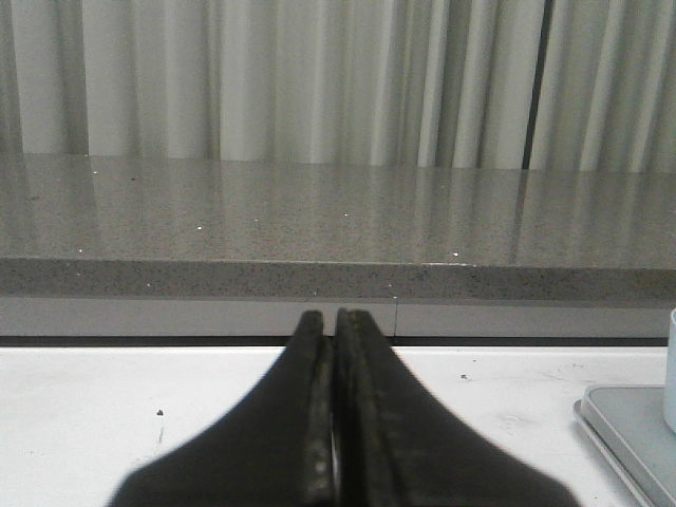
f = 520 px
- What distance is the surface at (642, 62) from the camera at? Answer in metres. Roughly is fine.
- 1.15 metres
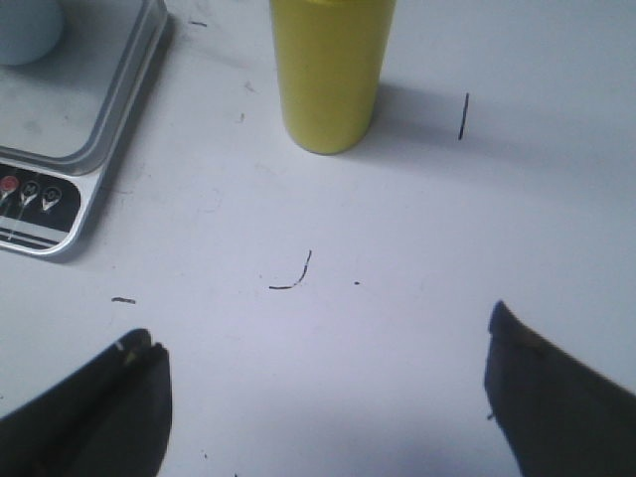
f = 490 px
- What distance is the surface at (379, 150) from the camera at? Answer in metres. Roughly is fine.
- 0.34 metres
